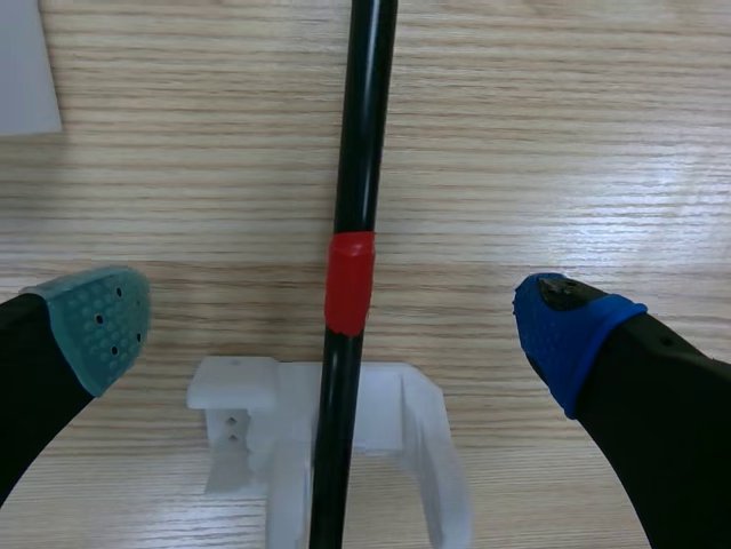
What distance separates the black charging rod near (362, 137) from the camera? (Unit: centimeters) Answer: 11.9 centimeters
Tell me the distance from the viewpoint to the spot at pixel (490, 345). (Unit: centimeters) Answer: 17.7 centimeters
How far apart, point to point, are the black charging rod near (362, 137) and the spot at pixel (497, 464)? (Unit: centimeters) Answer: 15.7 centimeters
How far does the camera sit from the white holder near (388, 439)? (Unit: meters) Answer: 0.159 meters
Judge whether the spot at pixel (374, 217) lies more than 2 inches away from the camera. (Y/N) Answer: Y
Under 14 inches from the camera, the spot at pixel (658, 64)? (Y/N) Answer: Y
